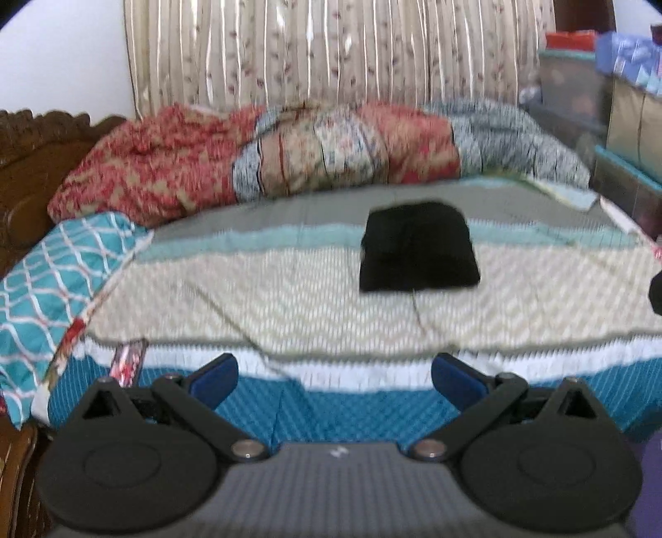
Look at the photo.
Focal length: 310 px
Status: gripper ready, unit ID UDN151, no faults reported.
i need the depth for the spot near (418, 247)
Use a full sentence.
In this image, the depth of the spot near (418, 247) is roughly 47.1 cm.
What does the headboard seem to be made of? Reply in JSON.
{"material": "wood"}
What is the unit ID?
It's UDN151.
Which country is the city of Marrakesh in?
Marrakesh is in Morocco.
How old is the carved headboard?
The photo can't show how old the headboard is.
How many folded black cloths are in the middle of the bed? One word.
One
